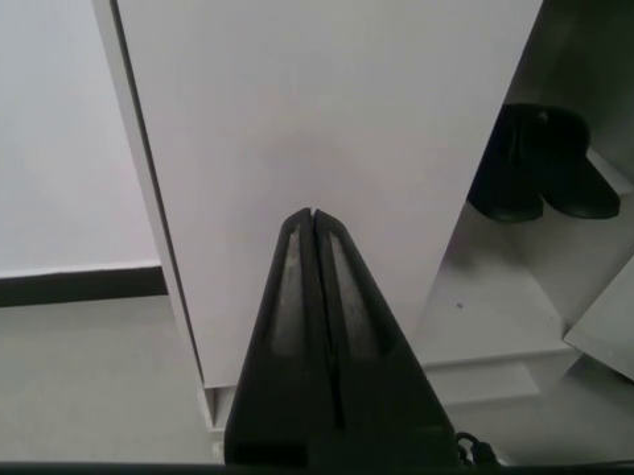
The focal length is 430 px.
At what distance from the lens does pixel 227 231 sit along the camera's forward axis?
0.342 meters

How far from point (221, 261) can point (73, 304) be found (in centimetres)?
55.2

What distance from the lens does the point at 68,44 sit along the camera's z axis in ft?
1.590

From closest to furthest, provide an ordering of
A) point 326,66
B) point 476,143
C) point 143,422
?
point 326,66
point 476,143
point 143,422

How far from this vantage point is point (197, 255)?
0.353m

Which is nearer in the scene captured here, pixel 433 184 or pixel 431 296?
pixel 433 184

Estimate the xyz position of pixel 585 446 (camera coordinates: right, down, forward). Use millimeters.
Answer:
(410, 321, 688)

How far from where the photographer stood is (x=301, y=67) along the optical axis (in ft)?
0.871

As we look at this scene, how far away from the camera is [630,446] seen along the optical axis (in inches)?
27.37

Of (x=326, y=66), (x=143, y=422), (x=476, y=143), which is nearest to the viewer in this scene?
(x=326, y=66)

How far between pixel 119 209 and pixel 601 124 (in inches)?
26.49

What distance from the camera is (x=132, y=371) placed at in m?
0.688

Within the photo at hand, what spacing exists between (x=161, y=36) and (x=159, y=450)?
591 mm

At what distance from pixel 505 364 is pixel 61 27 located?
803 mm

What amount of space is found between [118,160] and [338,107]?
430 millimetres

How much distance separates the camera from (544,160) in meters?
0.519

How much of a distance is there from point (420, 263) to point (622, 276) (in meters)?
0.273

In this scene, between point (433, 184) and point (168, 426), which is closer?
point (433, 184)

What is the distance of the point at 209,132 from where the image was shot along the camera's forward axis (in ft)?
0.918

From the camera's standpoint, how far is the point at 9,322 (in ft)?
2.368

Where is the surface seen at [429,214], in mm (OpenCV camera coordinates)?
(96, -20, 382)

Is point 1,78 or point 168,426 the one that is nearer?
point 1,78

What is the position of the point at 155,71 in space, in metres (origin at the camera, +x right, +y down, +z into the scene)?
(-0.095, -0.097, 0.245)
